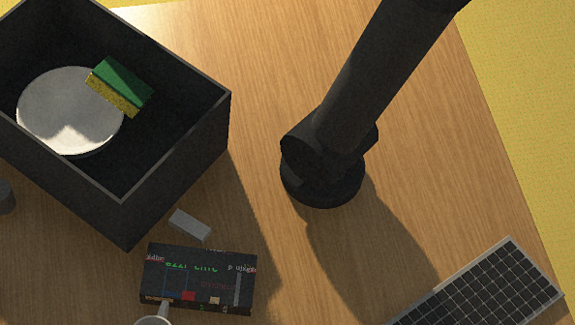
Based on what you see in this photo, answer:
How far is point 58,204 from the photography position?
1.43 meters

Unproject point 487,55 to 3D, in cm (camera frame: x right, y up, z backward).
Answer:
(65.4, 35.1, -289.6)

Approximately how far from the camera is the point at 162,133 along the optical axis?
151.8cm

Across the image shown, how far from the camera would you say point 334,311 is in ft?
4.55

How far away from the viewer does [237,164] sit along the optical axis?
1.50 metres

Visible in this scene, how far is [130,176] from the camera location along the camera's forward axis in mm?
1469

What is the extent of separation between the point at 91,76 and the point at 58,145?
0.472 feet

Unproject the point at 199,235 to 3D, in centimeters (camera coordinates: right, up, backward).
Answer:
(-14.1, -11.8, -141.1)

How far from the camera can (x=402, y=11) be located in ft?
3.37

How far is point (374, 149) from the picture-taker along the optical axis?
1548 mm

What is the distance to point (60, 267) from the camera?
137.7 centimetres

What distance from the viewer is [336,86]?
1.25 meters

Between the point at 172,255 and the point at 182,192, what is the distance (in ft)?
0.43

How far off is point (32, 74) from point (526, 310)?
3.065ft

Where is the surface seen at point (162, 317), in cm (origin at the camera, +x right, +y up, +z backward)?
(-18.3, -22.7, -127.3)
